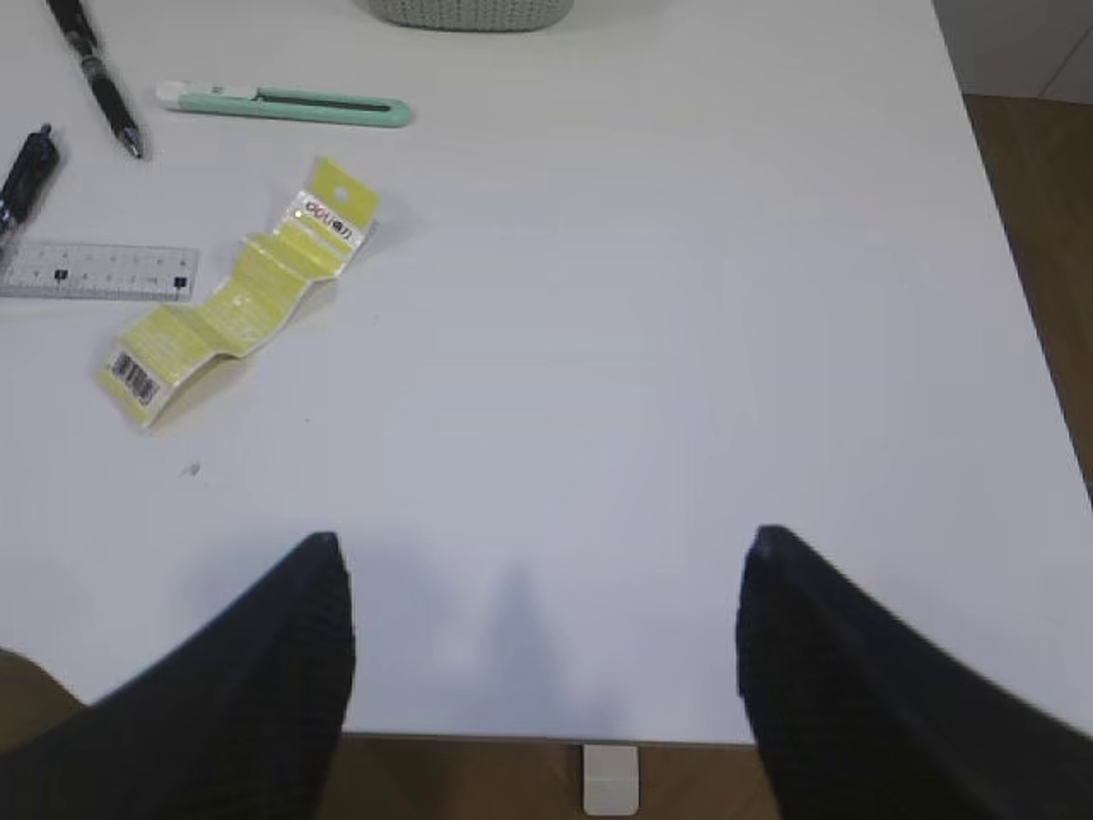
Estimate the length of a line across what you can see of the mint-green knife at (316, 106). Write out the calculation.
Physical span ≈ 13.0 cm
Endpoints: (157, 94), (410, 114)
Apparent span = √((410 − 157)² + (114 − 94)²) = 254 px
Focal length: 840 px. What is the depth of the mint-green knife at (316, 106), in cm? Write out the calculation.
Distance from the camera = focal length × physical span / apparent span = 840 × 13.0 / 254 = 43.0 cm
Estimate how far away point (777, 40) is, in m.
0.51
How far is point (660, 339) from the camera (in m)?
0.40
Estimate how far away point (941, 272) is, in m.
0.44
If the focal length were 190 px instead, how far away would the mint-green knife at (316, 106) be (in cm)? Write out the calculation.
Distance from the camera = focal length × physical span / apparent span = 190 × 13.0 / 254 = 9.7 cm
